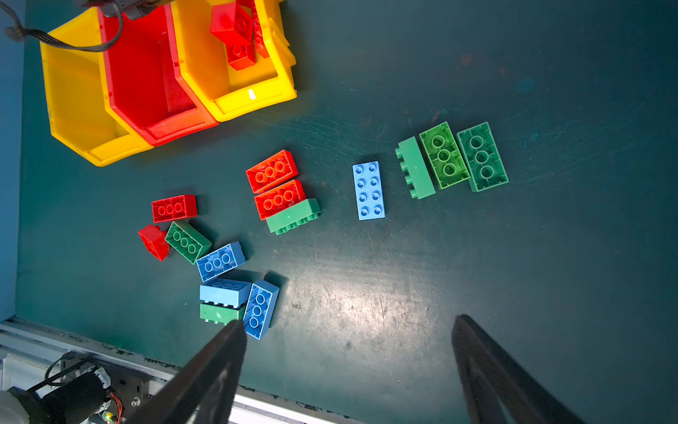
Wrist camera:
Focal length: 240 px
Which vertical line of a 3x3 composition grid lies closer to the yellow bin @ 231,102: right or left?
left
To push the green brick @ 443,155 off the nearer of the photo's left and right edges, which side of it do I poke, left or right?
left
